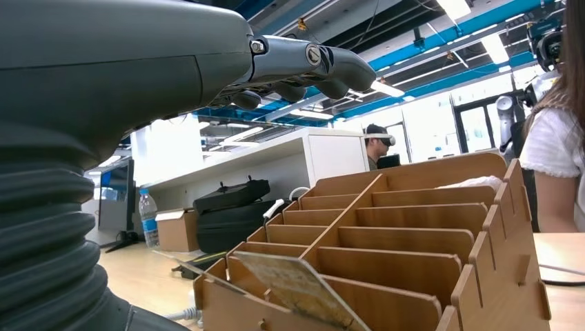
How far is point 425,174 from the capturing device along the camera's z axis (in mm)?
233

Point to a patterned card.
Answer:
(296,285)

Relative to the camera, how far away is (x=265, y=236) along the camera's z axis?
27.9 cm

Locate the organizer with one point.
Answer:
(414, 241)
